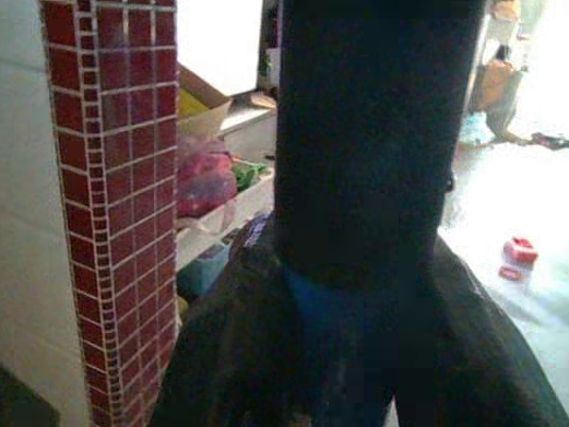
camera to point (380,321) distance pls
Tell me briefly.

About 6.7 cm from the camera.

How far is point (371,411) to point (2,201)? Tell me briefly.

Roughly 75.2 cm in a straight line.

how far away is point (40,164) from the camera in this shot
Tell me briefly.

Point (40,164) sits about 60.4 cm away.

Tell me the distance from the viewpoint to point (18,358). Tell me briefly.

It's roughly 85.3 cm from the lens.

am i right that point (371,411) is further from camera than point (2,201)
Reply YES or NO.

NO.

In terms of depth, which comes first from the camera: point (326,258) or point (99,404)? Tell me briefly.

Point (326,258) is closer to the camera.

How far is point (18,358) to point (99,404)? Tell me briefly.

It comes to 22.0 cm.

